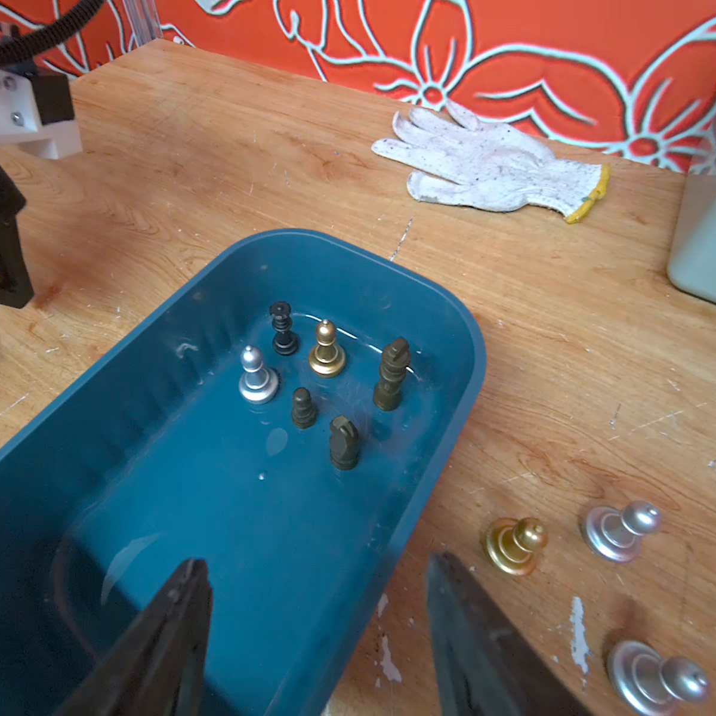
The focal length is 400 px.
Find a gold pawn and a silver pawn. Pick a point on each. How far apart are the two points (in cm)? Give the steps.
Gold pawn: pixel (515, 540), depth ≈ 18.4 cm
Silver pawn: pixel (260, 379), depth ≈ 25.4 cm
Difference in the image plane ≈ 14.2 cm
Depth difference = 25.4 - 18.4 = 7.0 cm
Total distance = √(difference in the image plane² + depth difference²) = √(14.2² + 7.0²) = 15.8 cm
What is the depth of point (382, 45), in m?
0.501
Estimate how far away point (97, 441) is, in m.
0.218
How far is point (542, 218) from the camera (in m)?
0.358
